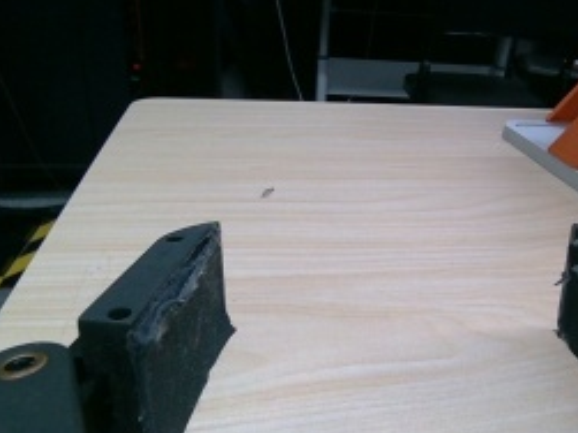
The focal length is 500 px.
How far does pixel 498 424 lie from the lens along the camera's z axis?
0.517 feet

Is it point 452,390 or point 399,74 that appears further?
point 399,74

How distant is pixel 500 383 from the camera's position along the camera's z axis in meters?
0.174

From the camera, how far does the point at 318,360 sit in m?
0.185

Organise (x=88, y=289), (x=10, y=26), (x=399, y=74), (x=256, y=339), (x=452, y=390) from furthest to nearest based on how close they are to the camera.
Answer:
(x=399, y=74), (x=10, y=26), (x=88, y=289), (x=256, y=339), (x=452, y=390)

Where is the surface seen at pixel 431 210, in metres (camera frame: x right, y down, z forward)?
(0.088, -0.004, 0.300)

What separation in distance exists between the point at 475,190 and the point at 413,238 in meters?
0.092

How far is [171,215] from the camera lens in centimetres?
28.6

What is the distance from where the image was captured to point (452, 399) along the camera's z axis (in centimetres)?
16.8

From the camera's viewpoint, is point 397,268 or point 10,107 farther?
point 10,107

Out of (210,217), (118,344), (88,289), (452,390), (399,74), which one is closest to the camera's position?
(118,344)

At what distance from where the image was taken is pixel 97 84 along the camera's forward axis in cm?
165.6

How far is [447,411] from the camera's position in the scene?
163 millimetres

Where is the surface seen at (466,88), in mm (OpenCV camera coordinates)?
(554, -400, 1514)

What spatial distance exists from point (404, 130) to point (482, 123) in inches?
3.71

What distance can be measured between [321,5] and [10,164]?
47.36 inches

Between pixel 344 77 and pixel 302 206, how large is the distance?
1817mm

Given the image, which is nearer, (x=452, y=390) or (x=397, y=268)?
(x=452, y=390)

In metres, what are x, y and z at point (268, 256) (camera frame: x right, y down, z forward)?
(-0.009, 0.020, 0.250)

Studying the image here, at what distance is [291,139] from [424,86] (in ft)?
3.953

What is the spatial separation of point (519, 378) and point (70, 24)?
67.08 inches

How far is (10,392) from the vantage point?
6.3 cm

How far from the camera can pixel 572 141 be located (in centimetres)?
33.8
